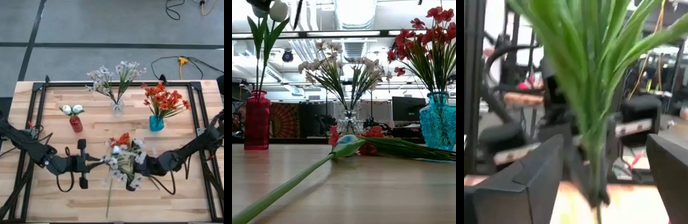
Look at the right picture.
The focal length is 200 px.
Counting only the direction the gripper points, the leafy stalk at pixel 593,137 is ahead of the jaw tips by 1.9 cm.
